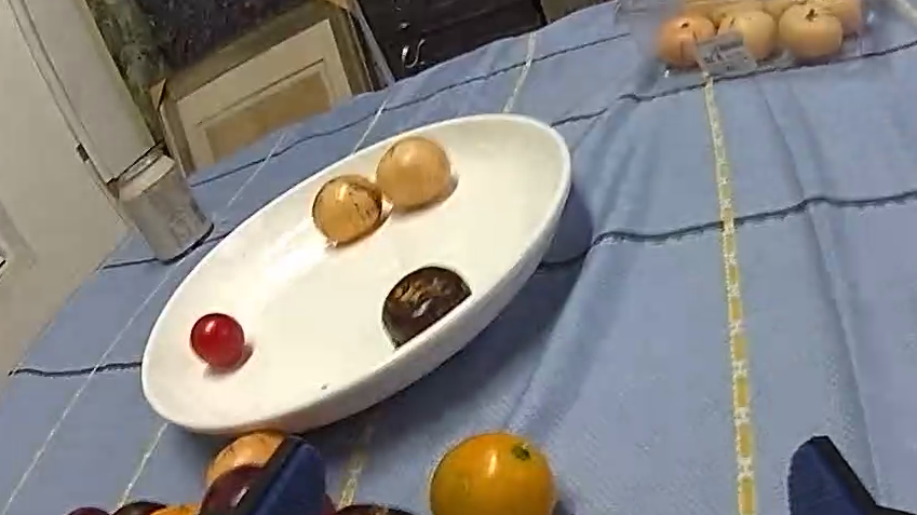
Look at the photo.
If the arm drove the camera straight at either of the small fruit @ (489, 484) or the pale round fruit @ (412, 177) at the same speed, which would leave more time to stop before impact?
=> the pale round fruit
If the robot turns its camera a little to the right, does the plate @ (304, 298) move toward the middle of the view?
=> no
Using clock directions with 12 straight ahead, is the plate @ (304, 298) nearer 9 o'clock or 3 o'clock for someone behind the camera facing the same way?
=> 9 o'clock
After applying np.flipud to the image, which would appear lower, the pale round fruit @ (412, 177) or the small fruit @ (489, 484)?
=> the pale round fruit
